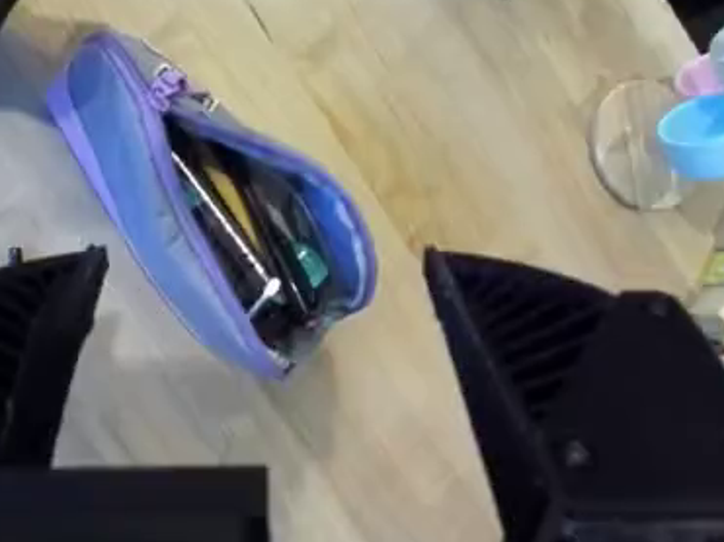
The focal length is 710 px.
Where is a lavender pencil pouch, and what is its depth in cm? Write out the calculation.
Pixel: (125, 102)
Opposite edges: (81, 47), (327, 329)
Size in the image = √((327 - 81)² + (329 - 47)²) = 374 px
True size ≈ 21.0 cm
Depth = focal length · true size / size in the image = 710 · 21.0 / 374 = 39.9 cm
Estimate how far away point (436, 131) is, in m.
0.505
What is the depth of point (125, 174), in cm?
38.2
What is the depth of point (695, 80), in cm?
50.5
